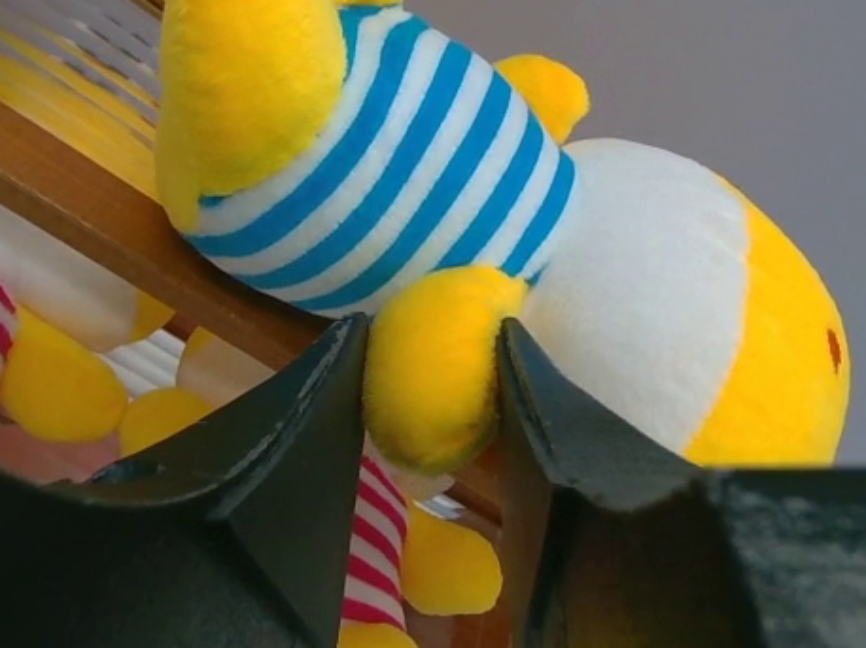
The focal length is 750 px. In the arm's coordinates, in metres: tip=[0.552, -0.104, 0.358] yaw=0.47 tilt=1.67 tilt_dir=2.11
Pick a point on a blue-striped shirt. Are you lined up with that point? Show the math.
Blue-striped shirt: at (432, 170)
Where the gripper would land if lowered straight down: (434, 330)
Offset right in the picture: about -0.013 m
Offset up in the picture: about 0.022 m
Picture right, in the arm's axes = (cos(yaw), sin(yaw)) = (cos(0.47), sin(0.47)) = (0.892, 0.453)
Picture up, in the arm's axes = (-sin(yaw), cos(yaw)) = (-0.453, 0.892)
Move = offset right * picture right + offset up * picture up = -0.013 * (0.892, 0.453) + 0.022 * (-0.453, 0.892) = (-0.022, 0.014) m
Goal = tip + move = (0.552, -0.104) + (-0.022, 0.014) = (0.530, -0.090) m
Length of the move = sqrt((-0.022)^2 + 0.014^2) = 0.026 m
Lined up (within 0.02 m)? 0.026 >= 0.02, so no
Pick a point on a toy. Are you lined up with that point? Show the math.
Toy: at (352, 161)
Where the gripper would land if lowered straight down: (434, 330)
Offset right in the picture: about -0.029 m
Offset up in the picture: about 0.019 m
Picture right, in the arm's axes = (cos(yaw), sin(yaw)) = (cos(0.47), sin(0.47)) = (0.892, 0.453)
Picture up, in the arm's axes = (-sin(yaw), cos(yaw)) = (-0.453, 0.892)
Move = offset right * picture right + offset up * picture up = -0.029 * (0.892, 0.453) + 0.019 * (-0.453, 0.892) = (-0.034, 0.004) m
Goal = tip + move = (0.552, -0.104) + (-0.034, 0.004) = (0.518, -0.100) m
Length of the move = sqrt((-0.034)^2 + 0.004^2) = 0.034 m
Lined up (within 0.02 m)? 0.034 >= 0.02, so no
